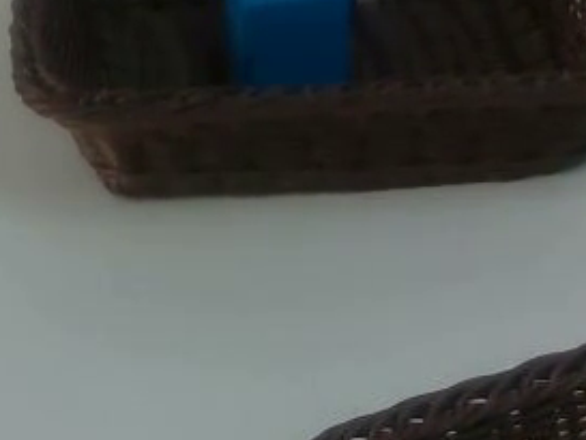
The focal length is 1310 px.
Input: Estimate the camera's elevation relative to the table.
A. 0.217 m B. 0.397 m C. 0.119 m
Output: B
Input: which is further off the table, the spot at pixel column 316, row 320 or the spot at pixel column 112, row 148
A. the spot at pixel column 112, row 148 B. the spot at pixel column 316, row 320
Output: A
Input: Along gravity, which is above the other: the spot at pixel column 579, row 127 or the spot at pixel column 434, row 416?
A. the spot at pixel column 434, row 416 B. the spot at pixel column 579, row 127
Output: A
